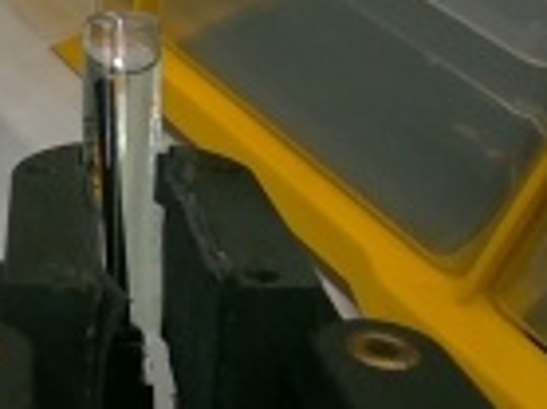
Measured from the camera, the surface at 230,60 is 0.243 m away.
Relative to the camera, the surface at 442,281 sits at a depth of 0.215 m.
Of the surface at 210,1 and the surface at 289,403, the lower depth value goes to the surface at 289,403.
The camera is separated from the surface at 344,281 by 0.227 m.
